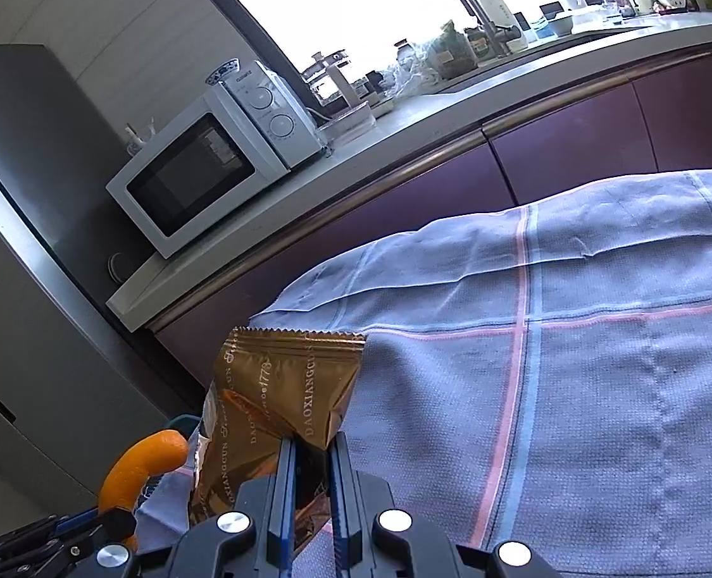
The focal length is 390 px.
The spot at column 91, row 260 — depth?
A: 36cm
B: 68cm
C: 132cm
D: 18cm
B

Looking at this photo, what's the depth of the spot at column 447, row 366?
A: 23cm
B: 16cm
A

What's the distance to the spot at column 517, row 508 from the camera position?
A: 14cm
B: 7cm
A

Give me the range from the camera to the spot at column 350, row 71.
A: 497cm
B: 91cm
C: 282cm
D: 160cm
B

